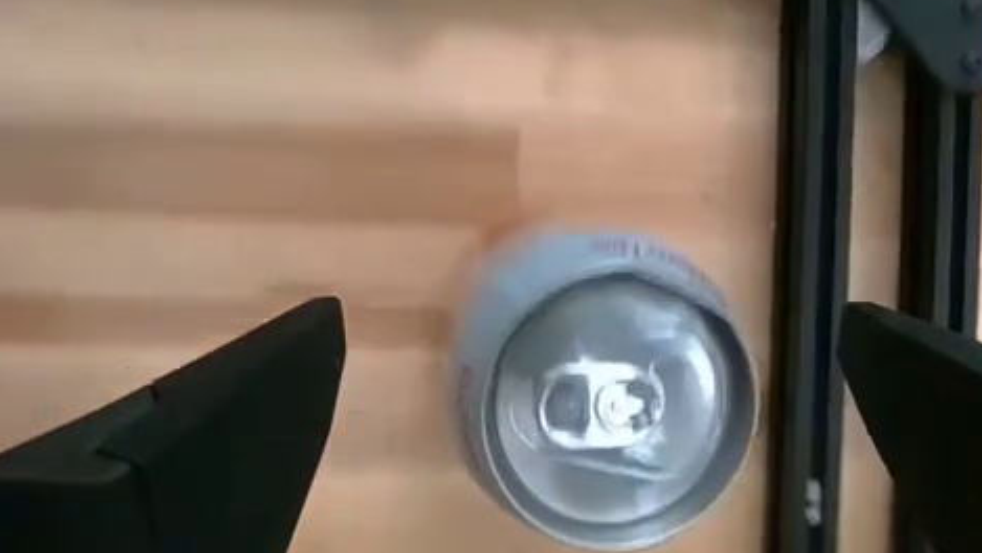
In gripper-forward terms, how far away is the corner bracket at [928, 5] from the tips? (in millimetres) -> 173 mm
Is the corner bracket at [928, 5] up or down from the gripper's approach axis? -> Up
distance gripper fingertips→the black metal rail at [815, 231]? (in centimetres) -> 17.6 cm
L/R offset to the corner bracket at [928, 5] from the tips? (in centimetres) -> Right 13.5 cm
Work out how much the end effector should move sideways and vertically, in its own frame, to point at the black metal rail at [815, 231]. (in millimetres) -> Right 92 mm, down 43 mm
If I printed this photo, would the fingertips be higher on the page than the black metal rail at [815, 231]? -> No
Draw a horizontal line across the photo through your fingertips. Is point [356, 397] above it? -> No
